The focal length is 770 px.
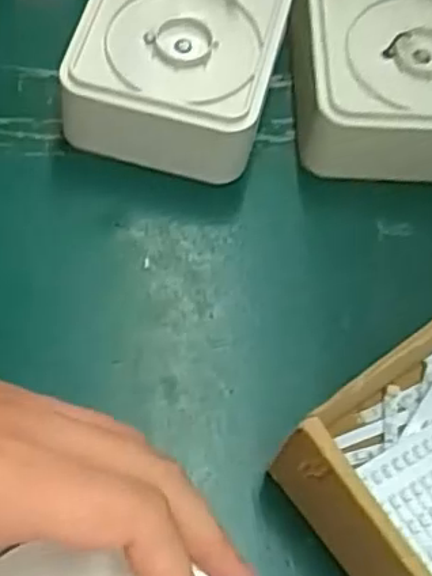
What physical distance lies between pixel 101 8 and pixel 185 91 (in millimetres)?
63

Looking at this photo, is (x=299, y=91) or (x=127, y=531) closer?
(x=127, y=531)

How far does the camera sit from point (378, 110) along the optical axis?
1.234 ft

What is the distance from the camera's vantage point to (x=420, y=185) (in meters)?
0.409

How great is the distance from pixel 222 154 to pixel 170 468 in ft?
0.585

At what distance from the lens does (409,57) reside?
1.294 feet

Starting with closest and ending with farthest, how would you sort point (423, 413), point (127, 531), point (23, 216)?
point (127, 531) < point (423, 413) < point (23, 216)

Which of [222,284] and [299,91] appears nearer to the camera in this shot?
[222,284]

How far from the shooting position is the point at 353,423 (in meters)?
0.342

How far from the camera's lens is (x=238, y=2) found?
1.275 feet

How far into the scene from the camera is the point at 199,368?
34.9 centimetres

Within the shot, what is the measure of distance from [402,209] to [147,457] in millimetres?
215

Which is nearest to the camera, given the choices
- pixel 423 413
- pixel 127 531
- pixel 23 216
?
pixel 127 531

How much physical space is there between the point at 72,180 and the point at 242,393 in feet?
0.461

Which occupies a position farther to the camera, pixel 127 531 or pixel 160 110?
pixel 160 110

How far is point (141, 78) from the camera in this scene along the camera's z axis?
371 mm

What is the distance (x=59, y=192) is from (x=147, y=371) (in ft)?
0.358

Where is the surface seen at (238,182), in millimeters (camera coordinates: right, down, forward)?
(10, -53, 400)

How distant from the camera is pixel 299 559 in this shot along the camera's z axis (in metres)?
0.318

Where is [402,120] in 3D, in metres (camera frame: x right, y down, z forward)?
(0.085, -0.077, 0.375)

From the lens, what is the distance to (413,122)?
0.376m

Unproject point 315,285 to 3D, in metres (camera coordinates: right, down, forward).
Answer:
(0.047, 0.000, 0.380)

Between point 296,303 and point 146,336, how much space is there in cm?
7.5
